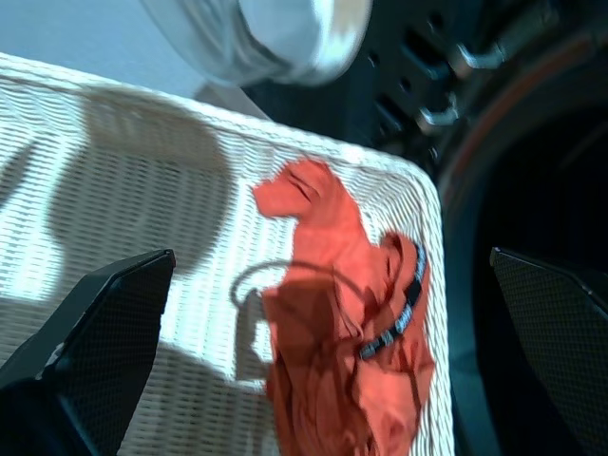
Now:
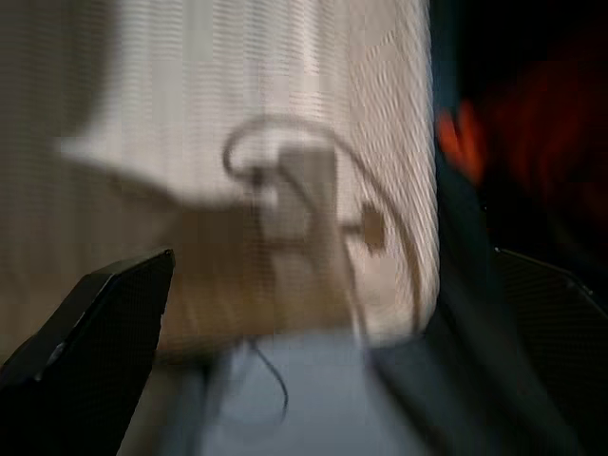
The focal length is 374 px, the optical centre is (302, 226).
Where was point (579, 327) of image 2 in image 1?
on the gripper
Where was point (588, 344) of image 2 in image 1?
on the gripper
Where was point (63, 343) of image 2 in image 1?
on the gripper
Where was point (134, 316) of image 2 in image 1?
on the gripper
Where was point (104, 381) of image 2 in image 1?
on the gripper
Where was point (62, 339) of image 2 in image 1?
on the gripper
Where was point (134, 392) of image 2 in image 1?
on the gripper
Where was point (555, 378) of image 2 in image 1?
on the gripper
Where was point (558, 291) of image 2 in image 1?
on the gripper
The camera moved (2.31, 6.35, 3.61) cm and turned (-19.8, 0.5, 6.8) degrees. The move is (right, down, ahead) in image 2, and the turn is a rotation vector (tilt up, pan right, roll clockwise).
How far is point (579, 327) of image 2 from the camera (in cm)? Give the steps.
Match in image 1: it moves with the camera, so can't triangulate
Depth ≈ 7.5 cm
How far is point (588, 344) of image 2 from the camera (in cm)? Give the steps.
Match in image 1: it moves with the camera, so can't triangulate
Depth ≈ 7.4 cm
